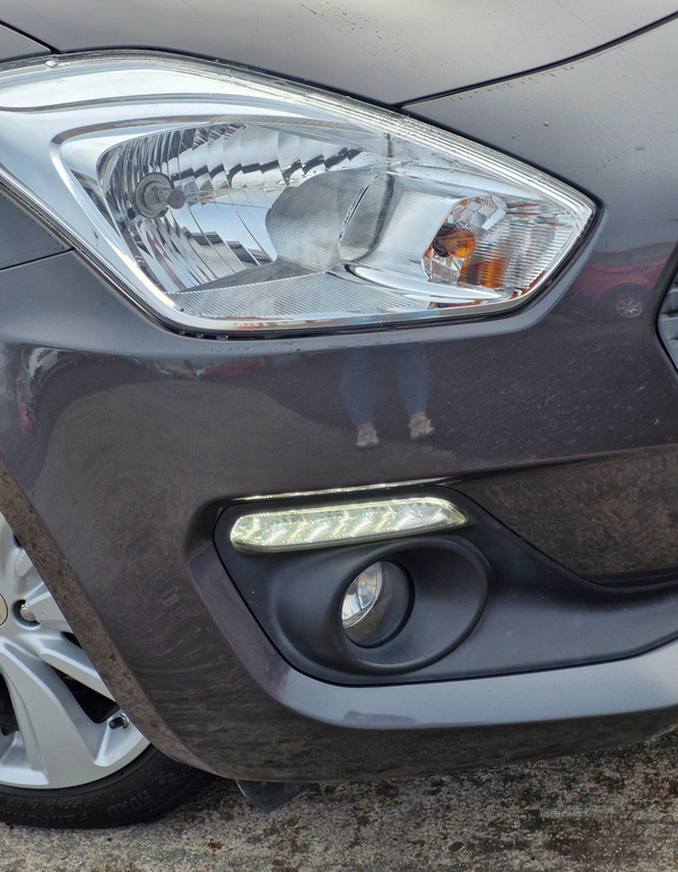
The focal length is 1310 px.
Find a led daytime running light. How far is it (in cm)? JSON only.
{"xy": [344, 524], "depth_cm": 114.0}
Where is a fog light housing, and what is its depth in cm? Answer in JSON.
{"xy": [376, 604], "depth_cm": 120.4}
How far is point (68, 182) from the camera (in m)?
1.073
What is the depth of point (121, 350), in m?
1.078
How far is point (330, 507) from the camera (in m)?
1.129
